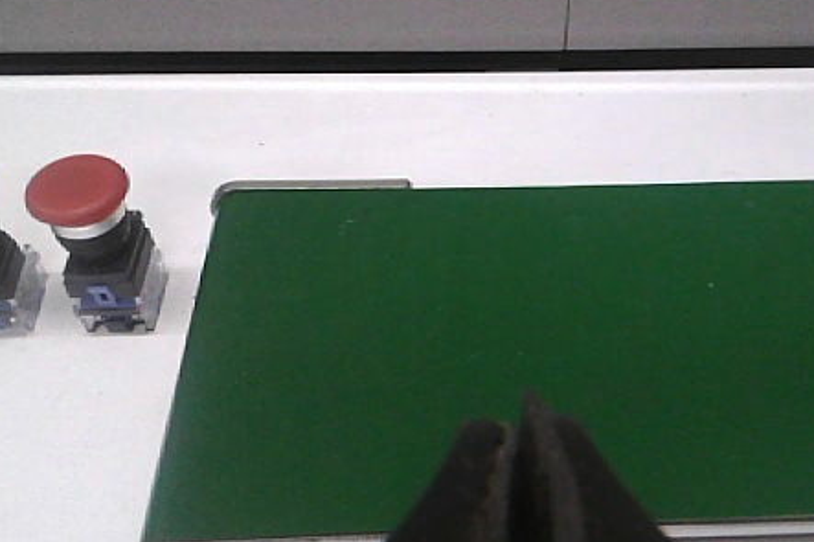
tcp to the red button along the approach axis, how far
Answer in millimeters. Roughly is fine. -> The red button: 246 mm.
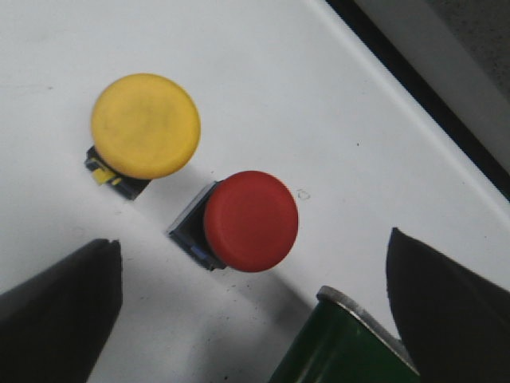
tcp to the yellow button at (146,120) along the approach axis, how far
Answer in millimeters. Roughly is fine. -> The yellow button at (146,120): 41 mm.
